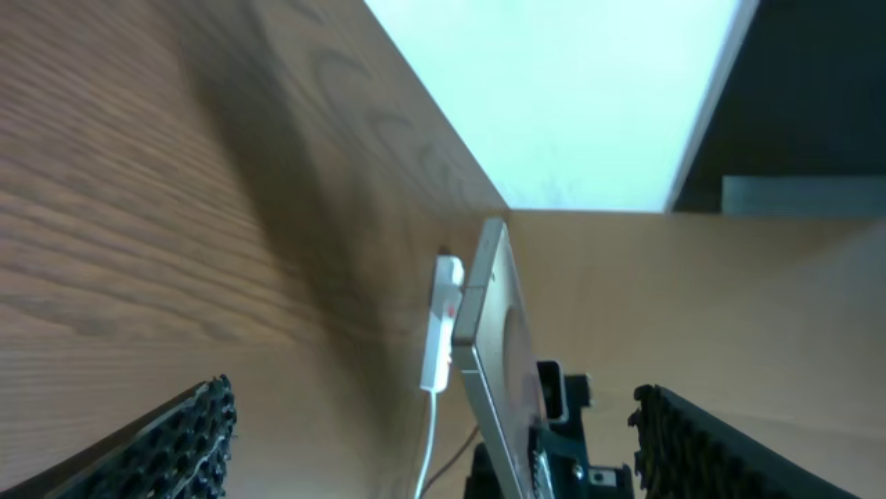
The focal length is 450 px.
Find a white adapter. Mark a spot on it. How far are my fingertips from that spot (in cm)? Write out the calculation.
Where the fingertips would meet: pixel (441, 409), depth ≈ 9.5 cm
White adapter: pixel (447, 269), depth ≈ 70.4 cm
Forward = object depth − fingertip depth = 70.4 − 9.5 = 60.9 cm
Right of the fingertips ≈ 0.3 cm
Down from the fingertips ≈ -0.3 cm
Distance = √(forward² + right² + down²) = √(60.9² + 0.3² + (-0.3)²) = 60.9 cm
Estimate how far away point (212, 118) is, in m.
0.30
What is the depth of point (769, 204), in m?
0.96
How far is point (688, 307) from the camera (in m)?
0.97
